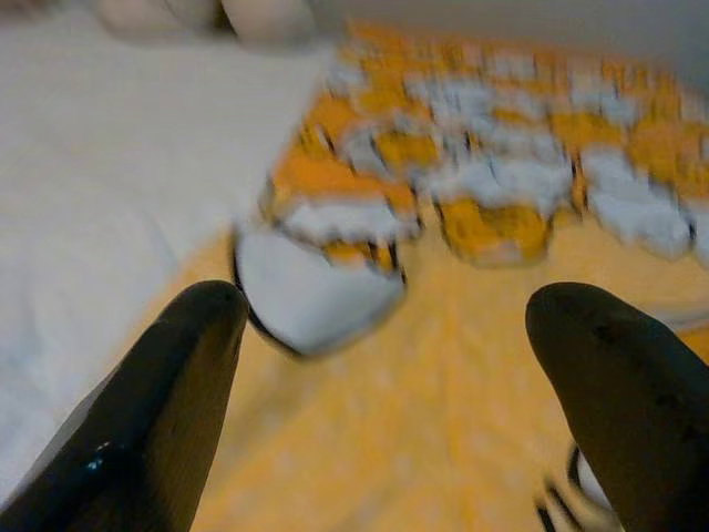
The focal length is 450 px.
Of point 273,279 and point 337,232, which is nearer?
point 273,279

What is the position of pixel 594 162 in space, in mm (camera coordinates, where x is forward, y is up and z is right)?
(549, 124, 294)

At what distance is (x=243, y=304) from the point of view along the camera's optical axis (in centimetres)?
10.4

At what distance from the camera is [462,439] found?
244mm

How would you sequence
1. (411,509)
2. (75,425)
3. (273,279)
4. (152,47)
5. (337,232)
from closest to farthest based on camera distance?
1. (75,425)
2. (411,509)
3. (273,279)
4. (337,232)
5. (152,47)

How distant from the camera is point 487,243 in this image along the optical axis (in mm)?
390

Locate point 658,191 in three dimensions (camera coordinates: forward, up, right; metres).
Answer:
(0.495, 0.080, 0.336)

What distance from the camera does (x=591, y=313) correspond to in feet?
0.271

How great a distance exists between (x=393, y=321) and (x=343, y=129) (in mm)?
337

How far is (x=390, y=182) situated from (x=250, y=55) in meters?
0.511

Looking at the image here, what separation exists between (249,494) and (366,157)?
37.7 centimetres

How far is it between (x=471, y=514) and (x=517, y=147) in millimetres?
467

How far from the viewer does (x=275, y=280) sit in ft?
0.913

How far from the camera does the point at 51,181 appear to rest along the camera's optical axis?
1.467 ft

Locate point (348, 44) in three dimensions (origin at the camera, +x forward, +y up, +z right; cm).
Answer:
(89.1, 43.4, -1.1)

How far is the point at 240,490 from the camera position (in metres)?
0.209

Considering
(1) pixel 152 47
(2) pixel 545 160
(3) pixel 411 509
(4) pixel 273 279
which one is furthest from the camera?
(1) pixel 152 47

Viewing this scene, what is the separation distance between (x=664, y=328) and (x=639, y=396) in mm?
15

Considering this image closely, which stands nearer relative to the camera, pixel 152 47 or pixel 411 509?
pixel 411 509

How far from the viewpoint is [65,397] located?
26.2cm

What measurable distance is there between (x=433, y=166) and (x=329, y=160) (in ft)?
0.379

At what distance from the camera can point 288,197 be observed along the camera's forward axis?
0.422 m

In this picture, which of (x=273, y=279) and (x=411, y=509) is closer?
(x=411, y=509)
